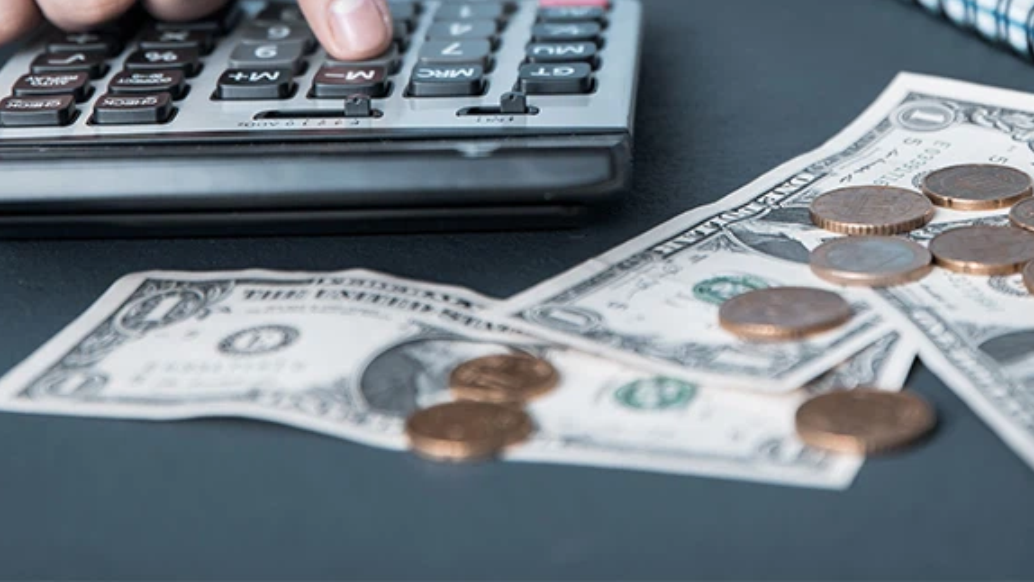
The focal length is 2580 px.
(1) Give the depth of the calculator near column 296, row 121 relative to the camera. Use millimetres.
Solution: 470 mm
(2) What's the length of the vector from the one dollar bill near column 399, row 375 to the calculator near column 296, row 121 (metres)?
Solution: 0.073 m
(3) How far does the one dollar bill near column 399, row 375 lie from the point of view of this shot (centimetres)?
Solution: 41.2 cm
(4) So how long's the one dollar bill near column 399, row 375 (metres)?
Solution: 0.141 m
